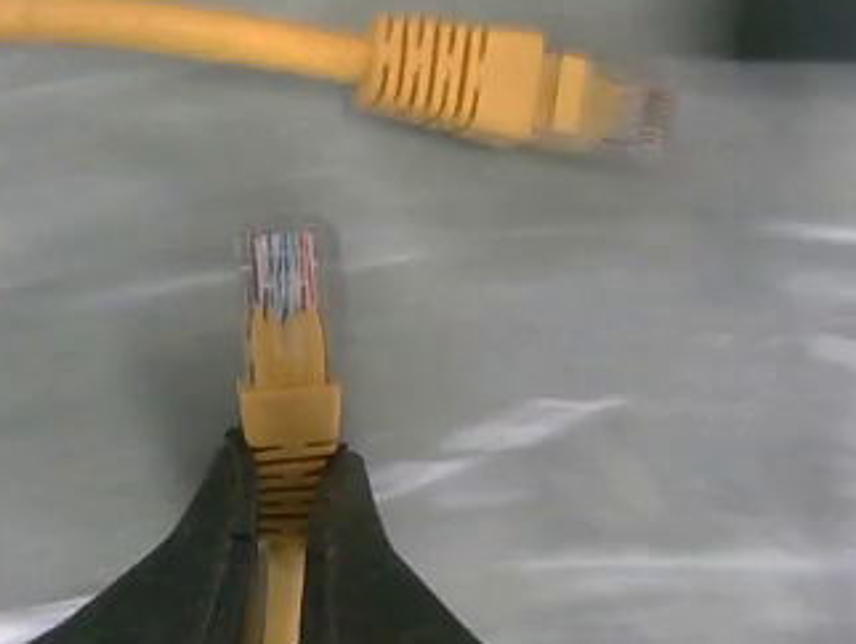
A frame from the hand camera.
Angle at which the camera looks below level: 70 degrees
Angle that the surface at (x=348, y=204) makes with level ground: 0 degrees
